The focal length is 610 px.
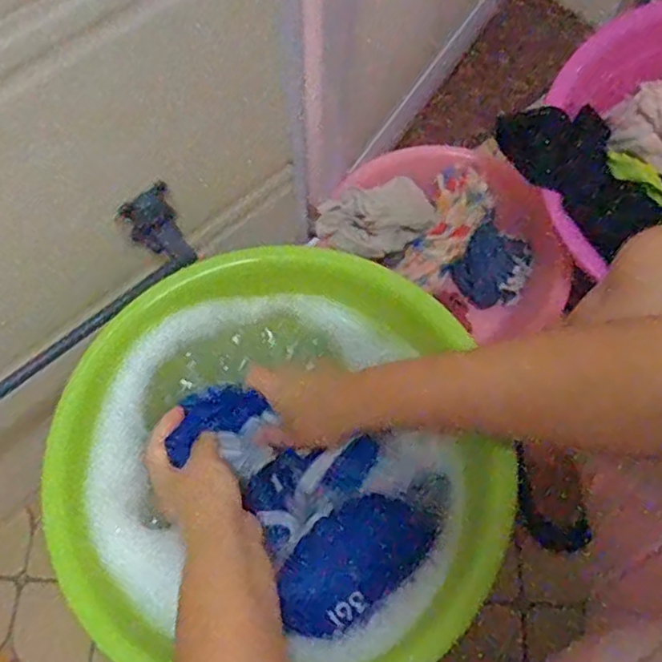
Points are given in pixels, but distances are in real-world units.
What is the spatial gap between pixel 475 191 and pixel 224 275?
457 millimetres

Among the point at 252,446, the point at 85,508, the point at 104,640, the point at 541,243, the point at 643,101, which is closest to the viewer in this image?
the point at 104,640

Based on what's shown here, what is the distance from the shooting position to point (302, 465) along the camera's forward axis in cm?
49.3

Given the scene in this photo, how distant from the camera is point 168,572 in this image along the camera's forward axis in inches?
17.19

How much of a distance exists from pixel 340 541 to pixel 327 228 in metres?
0.453

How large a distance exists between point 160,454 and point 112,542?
0.240 feet

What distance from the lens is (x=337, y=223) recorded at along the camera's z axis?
797 millimetres

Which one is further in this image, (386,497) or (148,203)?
(148,203)

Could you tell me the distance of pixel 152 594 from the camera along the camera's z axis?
427 millimetres

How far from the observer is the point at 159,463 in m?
0.482

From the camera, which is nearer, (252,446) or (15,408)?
(252,446)

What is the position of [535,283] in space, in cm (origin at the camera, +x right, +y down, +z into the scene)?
(29.2, -6.8, 87.3)

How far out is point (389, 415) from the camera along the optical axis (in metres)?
0.487

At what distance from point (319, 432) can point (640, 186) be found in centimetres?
54.5

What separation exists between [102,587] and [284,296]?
0.269 m

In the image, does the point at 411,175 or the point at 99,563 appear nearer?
the point at 99,563

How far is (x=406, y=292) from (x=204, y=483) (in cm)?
22.2

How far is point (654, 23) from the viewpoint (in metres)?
0.773

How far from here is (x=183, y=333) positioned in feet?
1.723

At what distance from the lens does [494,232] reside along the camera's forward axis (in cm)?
85.6

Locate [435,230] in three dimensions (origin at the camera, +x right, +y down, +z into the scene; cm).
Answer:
(14.3, -13.8, 83.7)

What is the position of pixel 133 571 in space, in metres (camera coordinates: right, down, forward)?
(-0.141, 0.171, 0.435)

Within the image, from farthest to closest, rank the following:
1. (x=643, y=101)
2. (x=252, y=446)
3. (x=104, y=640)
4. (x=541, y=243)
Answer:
(x=541, y=243) → (x=643, y=101) → (x=252, y=446) → (x=104, y=640)
